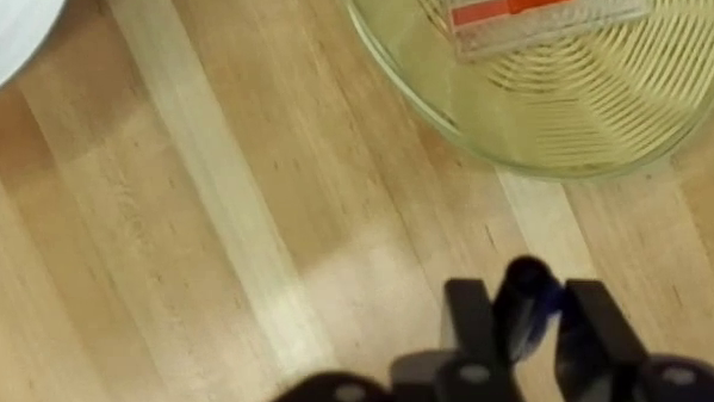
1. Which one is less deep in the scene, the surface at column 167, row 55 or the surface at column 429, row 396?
The surface at column 429, row 396
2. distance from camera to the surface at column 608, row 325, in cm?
14.7 cm
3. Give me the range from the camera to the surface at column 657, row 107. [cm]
37.5 cm
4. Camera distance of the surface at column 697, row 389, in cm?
12.3 cm
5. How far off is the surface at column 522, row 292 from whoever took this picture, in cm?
16.3 cm
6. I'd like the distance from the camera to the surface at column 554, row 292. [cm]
16.7 cm
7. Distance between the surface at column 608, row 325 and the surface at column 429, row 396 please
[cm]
3.9 cm
